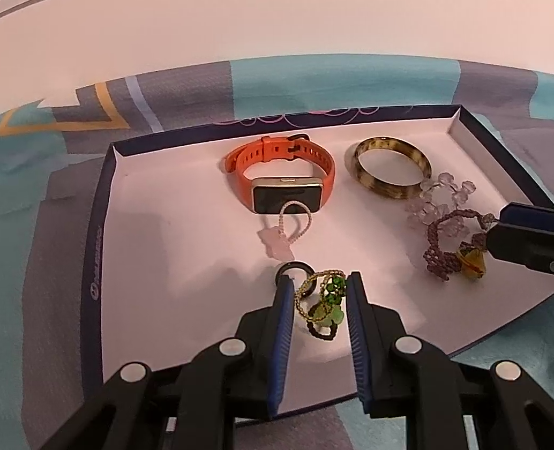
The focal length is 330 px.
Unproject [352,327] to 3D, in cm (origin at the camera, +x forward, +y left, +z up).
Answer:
(9.8, -2.3, -3.3)

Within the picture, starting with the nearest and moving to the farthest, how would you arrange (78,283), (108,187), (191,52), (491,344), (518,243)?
(518,243)
(491,344)
(78,283)
(108,187)
(191,52)

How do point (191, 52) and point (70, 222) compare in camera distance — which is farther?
point (191, 52)

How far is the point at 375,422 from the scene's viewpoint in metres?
0.13

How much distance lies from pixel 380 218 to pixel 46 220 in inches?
9.37

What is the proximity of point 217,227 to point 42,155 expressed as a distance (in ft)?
0.69

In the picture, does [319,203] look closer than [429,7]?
Yes

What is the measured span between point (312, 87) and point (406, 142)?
10.3 cm

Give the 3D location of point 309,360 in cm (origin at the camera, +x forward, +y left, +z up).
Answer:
(15.1, -1.5, -6.6)

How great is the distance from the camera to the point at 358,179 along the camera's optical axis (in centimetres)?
22.8

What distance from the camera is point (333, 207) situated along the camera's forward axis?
212 mm

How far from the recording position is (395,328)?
8.7 cm

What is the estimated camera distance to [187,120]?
280 millimetres

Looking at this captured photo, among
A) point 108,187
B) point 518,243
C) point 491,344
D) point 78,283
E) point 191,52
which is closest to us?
point 518,243

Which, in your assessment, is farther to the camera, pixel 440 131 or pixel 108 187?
pixel 440 131

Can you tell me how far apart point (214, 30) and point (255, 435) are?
0.945 ft

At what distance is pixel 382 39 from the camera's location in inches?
10.96

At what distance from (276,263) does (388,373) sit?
0.382ft

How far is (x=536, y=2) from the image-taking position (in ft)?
0.82

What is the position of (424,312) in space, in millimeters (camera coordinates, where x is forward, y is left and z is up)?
(164, -80, -50)

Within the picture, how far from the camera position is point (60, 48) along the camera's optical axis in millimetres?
212

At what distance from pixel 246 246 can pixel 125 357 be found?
93mm

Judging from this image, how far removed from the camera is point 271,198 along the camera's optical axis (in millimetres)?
197
